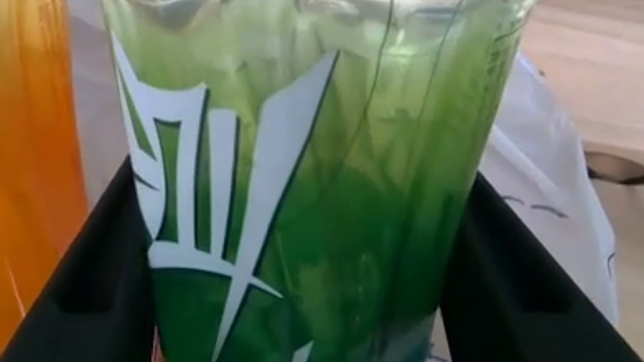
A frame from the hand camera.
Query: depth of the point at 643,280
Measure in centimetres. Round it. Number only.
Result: 26
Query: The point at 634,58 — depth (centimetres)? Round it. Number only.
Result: 37
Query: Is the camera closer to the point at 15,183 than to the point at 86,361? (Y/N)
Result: N.
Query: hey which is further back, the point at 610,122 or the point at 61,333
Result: point at 610,122
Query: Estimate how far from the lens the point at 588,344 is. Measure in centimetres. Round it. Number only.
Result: 8
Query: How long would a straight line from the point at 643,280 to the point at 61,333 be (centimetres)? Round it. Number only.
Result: 26
